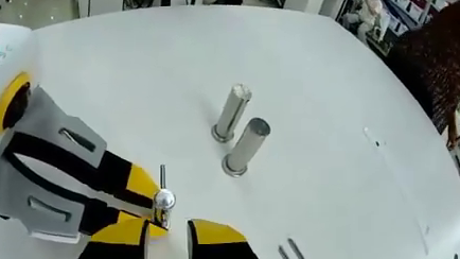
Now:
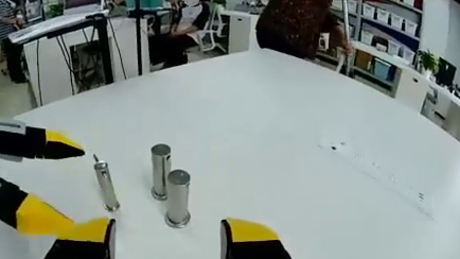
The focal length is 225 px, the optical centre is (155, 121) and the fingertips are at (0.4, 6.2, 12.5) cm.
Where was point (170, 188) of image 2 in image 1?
[243, 134]
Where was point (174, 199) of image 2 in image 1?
[241, 146]
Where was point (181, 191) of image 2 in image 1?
[255, 141]
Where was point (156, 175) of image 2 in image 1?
[225, 115]
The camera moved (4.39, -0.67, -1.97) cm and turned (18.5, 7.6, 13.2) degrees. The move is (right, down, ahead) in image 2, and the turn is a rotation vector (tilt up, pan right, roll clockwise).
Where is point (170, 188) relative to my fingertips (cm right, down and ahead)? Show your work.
Same point in image 1: (243, 134)
Lens distortion: too large to triangulate
Depth by eye ≈ 18.8 cm
Right of the camera ≈ 1.3 cm
Down from the camera ≈ 5.8 cm
From the fingertips = (right, down, depth) − fingertips = (1.3, 5.8, 18.8) − (0.4, 6.2, 12.5) = (0.9, -0.4, 6.3) cm
If I closed now, would that point be between the fingertips? no
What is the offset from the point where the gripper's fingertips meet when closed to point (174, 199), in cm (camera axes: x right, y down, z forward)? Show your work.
Same point in image 1: (241, 146)
Lens distortion: too large to triangulate
Depth by eye ≈ 19.2 cm
Right of the camera ≈ 1.7 cm
Down from the camera ≈ 6.9 cm
From the fingertips = (right, down, depth) − fingertips = (1.7, 6.9, 19.2) − (0.4, 6.2, 12.5) = (1.3, 0.7, 6.7) cm
If I closed now, would that point be between the fingertips? no
